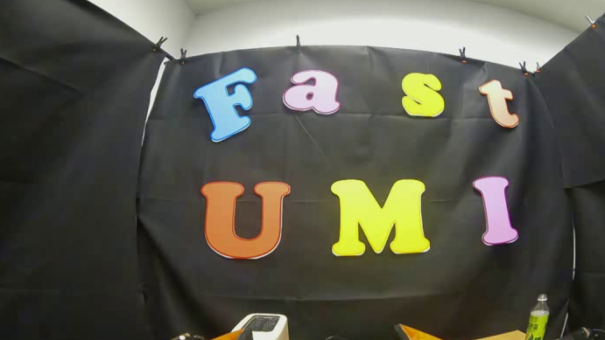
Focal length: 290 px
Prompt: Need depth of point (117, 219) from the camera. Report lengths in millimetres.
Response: I'd say 791 millimetres.

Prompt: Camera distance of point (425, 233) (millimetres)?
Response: I'd estimate 870 millimetres.

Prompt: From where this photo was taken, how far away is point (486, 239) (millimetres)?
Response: Approximately 816 millimetres.

